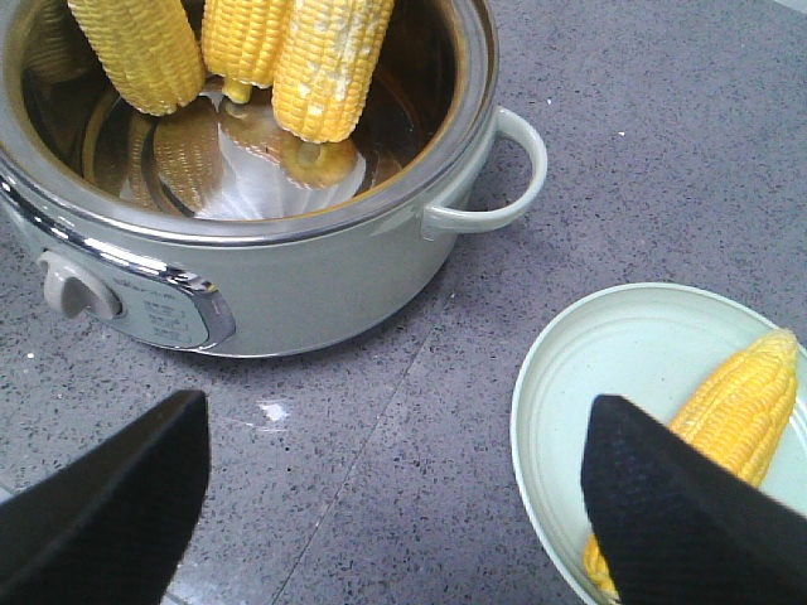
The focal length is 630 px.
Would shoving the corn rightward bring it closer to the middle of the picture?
no
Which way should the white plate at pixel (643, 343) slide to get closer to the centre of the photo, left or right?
left
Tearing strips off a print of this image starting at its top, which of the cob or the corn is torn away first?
the cob
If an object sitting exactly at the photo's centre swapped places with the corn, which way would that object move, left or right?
right
